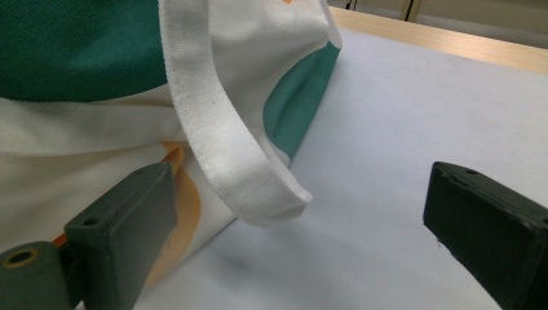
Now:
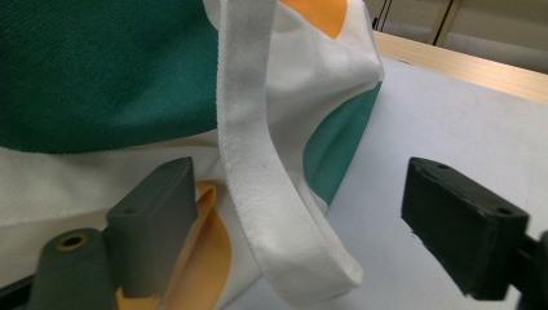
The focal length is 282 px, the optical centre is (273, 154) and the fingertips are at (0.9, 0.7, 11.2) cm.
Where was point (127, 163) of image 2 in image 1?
[90, 116]
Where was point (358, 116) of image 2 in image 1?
[315, 78]
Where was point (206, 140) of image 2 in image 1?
[165, 99]
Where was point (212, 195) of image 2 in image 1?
[179, 154]
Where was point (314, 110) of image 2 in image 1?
[270, 70]
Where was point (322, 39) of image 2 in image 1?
[271, 1]
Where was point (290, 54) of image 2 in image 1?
[235, 9]
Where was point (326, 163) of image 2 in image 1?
[285, 119]
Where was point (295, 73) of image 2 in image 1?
[241, 25]
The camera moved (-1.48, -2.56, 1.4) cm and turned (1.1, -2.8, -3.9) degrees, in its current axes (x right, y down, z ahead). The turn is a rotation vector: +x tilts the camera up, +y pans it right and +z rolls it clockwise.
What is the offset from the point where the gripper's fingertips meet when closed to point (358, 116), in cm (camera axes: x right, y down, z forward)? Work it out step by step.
Same point in image 1: (315, 78)
Lens distortion: small
Without the rotation = (315, 78) rotated by (-1.1, 2.8, 3.9) degrees = (334, 87)
Disparity in y = 87 - 116 = -29 px
Pixels from centre = 87 - 154 = -67 px
Depth = (focal length * move down - pixels from centre * move ahead) / disparity = (282 * (-2.56) - (-67) * 1.4) / (-29) = (-721.92 - (-93.8)) / (-29) = -628.12 / (-29) = 21.7 cm
Right of the camera = (x - centre x) * depth / focal length = (358 - 273) * 21.7 / 282 = 6.5 cm
Down from the camera = (y - centre y) * depth / focal length = (116 - 154) * 21.7 / 282 = -2.9 cm
From the fingertips = (right, down, depth) - fingertips = (6.5, -2.9, 21.7) - (0.9, 0.7, 11.2) = (5.6, -3.6, 10.5) cm
Is that point where the fingertips would close? no
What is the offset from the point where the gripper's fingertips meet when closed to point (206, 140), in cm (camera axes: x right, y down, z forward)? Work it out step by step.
Same point in image 1: (165, 99)
Lens distortion: small
Without the rotation = (165, 99) rotated by (-1.1, 2.8, 3.9) degrees = (185, 99)
Disparity in y = 99 - 140 = -41 px
Pixels from centre = 99 - 154 = -55 px
Depth = (focal length * move down - pixels from centre * move ahead) / disparity = (282 * (-2.56) - (-55) * 1.4) / (-41) = (-721.92 - (-77)) / (-41) = -644.92 / (-41) = 15.7 cm
Right of the camera = (x - centre x) * depth / focal length = (206 - 273) * 15.7 / 282 = -3.7 cm
Down from the camera = (y - centre y) * depth / focal length = (140 - 154) * 15.7 / 282 = -0.8 cm
From the fingertips = (right, down, depth) - fingertips = (-3.7, -0.8, 15.7) - (0.9, 0.7, 11.2) = (-4.6, -1.5, 4.5) cm
Is that point where the fingertips would close? no
